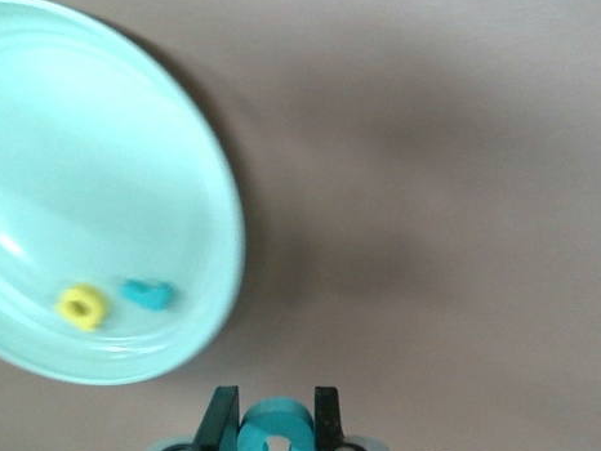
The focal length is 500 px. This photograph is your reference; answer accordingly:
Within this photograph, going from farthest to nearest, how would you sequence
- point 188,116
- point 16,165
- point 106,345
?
1. point 106,345
2. point 16,165
3. point 188,116

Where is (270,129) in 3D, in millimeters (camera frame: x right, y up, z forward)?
(-14, 44, 227)

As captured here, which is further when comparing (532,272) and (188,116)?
(532,272)

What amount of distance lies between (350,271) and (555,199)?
9.9cm

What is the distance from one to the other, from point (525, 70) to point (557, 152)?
0.04 metres

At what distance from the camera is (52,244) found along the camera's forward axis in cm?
27.3

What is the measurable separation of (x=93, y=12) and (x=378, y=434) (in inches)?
10.42

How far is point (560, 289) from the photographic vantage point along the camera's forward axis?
23.1 centimetres

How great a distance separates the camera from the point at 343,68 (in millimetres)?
211

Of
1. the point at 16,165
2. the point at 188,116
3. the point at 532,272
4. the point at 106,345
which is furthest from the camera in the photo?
the point at 106,345

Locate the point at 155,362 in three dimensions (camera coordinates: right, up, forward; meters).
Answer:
(-0.077, -0.073, 0.267)

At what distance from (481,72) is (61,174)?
206 millimetres

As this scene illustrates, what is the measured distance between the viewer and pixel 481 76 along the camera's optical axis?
0.20 metres

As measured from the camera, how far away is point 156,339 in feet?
0.89

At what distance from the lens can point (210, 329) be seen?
0.24 m

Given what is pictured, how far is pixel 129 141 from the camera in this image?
238 mm

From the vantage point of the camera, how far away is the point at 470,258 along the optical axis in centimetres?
23.4

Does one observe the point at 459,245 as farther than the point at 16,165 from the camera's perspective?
No

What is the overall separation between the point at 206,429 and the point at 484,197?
154 millimetres

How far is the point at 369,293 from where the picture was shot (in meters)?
0.25

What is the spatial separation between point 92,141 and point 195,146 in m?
0.06

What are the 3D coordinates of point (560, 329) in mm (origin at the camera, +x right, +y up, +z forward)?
(126, -50, 239)

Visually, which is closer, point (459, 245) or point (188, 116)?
point (188, 116)
